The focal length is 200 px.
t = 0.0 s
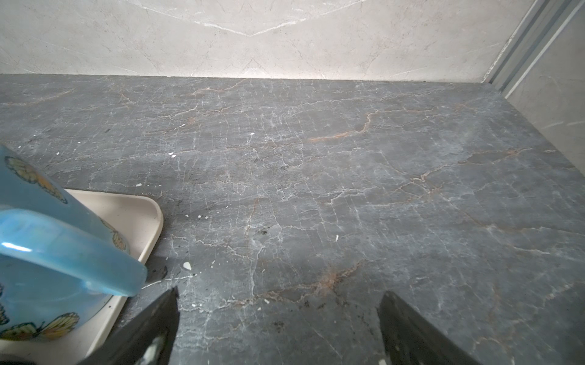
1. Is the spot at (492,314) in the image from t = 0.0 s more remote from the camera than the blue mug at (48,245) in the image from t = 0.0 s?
Yes.
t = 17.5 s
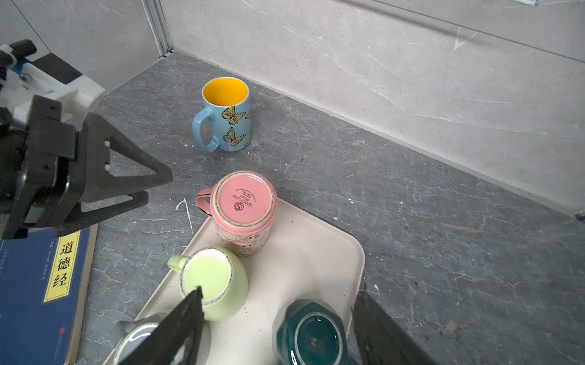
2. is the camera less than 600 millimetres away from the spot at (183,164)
Yes.
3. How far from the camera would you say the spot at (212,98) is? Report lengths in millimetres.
400
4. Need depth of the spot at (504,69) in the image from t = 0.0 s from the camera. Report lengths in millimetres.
347
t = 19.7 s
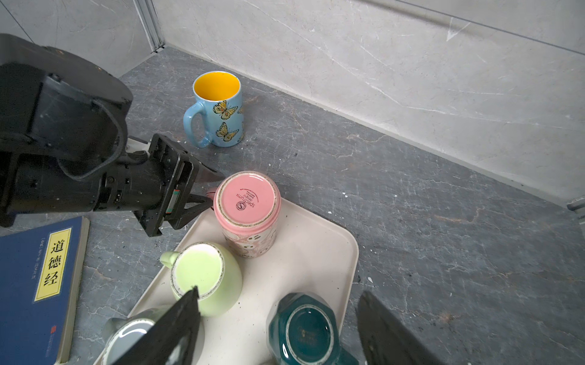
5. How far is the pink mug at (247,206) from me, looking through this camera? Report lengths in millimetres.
252
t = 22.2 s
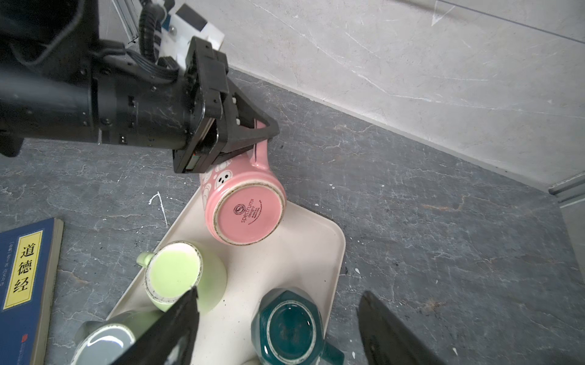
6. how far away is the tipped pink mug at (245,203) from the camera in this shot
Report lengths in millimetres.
192
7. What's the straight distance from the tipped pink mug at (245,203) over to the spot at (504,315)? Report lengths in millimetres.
450
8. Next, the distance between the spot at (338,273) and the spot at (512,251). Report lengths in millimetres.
352
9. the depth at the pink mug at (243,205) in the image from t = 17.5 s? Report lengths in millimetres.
258
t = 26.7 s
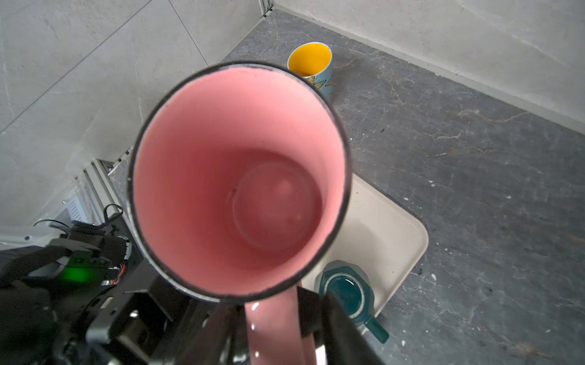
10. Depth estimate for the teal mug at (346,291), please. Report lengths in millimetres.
248
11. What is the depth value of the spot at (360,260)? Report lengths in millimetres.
354
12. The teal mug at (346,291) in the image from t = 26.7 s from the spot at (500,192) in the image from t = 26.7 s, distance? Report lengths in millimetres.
321
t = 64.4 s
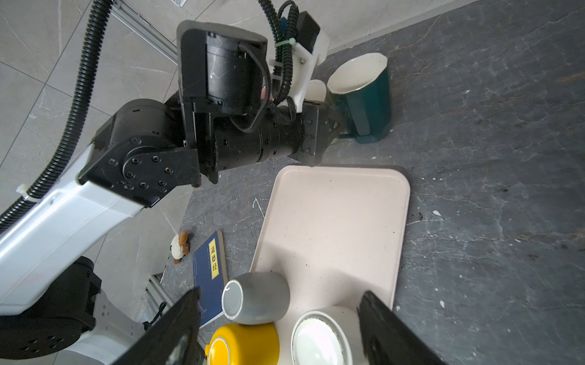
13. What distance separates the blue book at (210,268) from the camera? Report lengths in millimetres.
523
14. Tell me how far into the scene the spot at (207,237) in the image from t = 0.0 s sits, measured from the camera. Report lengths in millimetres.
192
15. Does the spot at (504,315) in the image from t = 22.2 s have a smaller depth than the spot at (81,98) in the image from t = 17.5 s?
No.
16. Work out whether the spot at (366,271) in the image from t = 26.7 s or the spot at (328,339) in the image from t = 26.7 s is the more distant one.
spot at (366,271) in the image from t = 26.7 s
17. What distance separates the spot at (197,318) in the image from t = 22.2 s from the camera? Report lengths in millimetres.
94
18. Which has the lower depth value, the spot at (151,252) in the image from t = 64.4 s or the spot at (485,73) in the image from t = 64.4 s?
spot at (485,73) in the image from t = 64.4 s
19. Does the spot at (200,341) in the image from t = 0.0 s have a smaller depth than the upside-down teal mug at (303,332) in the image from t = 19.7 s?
Yes.
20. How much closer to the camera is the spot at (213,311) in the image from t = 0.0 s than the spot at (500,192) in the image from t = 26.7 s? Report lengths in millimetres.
187
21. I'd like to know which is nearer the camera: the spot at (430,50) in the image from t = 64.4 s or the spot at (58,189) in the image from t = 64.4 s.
spot at (58,189) in the image from t = 64.4 s
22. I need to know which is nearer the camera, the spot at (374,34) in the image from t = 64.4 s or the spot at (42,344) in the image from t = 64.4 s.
spot at (42,344) in the image from t = 64.4 s
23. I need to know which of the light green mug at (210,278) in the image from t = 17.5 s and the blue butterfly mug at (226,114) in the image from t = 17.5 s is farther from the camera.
blue butterfly mug
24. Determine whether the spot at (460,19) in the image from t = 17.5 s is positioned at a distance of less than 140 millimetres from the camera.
No.
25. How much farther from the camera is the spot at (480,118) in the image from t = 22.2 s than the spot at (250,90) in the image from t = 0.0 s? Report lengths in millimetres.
82
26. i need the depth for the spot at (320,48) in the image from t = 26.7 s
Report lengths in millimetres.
400
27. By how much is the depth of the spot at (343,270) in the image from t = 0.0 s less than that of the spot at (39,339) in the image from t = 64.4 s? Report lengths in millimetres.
56
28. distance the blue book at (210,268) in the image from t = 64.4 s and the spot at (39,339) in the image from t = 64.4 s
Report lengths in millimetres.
314
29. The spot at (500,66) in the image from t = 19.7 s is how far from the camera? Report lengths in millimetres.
369
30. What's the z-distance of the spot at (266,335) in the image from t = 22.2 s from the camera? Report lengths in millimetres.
189
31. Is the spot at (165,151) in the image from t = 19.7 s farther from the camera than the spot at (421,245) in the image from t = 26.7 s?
No.
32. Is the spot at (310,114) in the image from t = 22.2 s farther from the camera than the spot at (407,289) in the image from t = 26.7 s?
Yes.
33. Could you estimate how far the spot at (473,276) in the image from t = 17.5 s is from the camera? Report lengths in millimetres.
361
